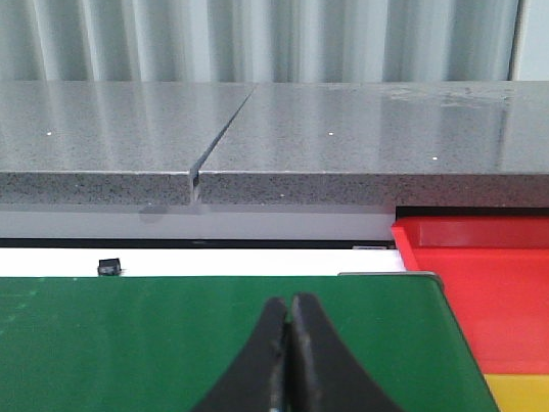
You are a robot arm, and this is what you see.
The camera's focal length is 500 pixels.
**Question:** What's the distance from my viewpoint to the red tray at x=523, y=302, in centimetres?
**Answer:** Roughly 46.2 centimetres.

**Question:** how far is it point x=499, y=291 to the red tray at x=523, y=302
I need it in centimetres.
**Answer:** Around 2.3 centimetres.

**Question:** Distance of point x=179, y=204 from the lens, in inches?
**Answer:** Roughly 21.7 inches.

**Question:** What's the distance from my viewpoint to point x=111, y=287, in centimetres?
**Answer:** Depth: 37.9 centimetres.

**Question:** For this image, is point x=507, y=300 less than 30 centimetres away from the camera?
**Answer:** No

